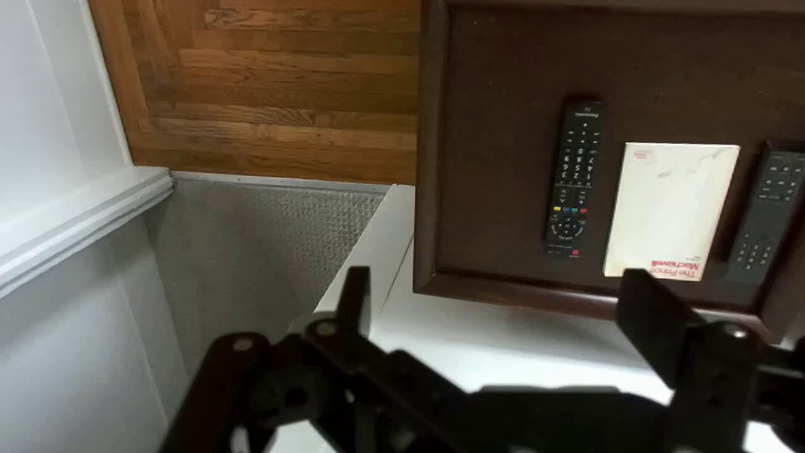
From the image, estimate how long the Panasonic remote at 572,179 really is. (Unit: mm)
208 mm

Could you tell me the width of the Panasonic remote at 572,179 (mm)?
48 mm

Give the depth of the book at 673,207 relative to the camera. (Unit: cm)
58.0 cm

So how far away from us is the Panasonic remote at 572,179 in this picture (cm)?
57.4 cm

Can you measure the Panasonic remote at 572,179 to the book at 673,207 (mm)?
133 mm

